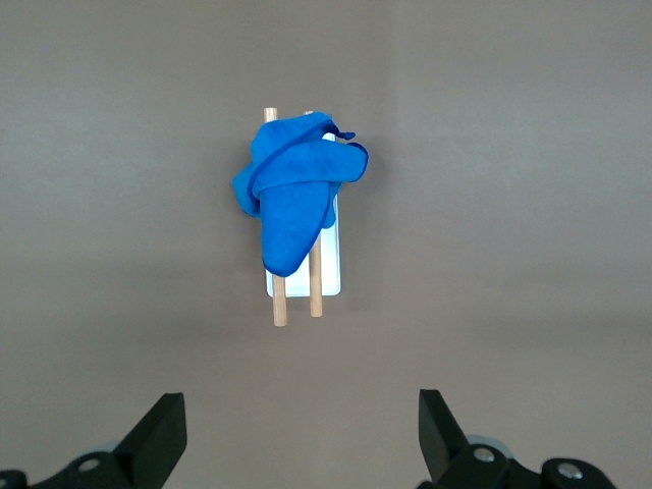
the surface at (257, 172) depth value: 41.5 cm
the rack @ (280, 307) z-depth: 44.8 cm
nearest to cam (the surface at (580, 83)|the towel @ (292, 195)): the towel @ (292, 195)
